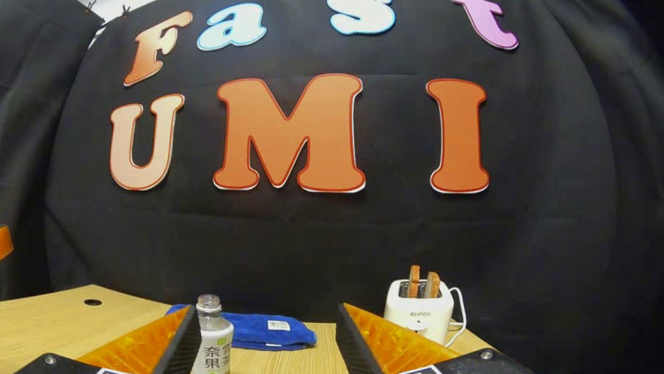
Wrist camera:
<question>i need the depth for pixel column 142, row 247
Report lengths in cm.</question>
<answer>59.8</answer>
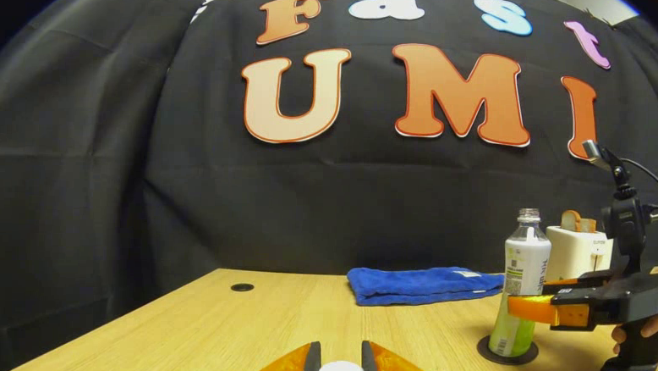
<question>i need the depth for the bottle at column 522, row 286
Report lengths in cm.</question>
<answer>25.3</answer>
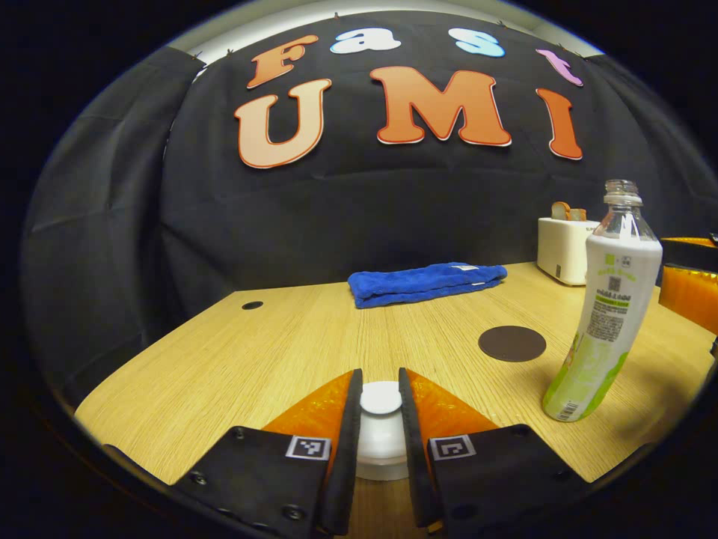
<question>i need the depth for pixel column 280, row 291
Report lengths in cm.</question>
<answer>68.4</answer>
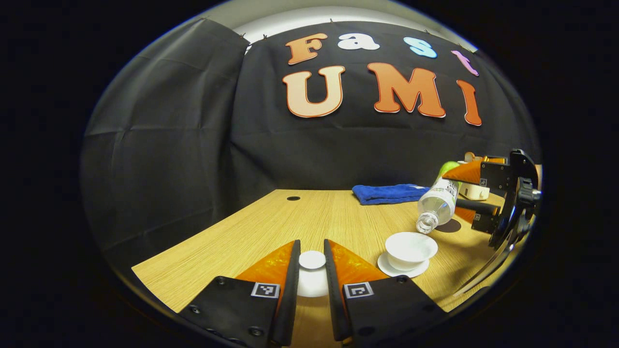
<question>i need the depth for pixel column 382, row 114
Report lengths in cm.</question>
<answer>60.4</answer>
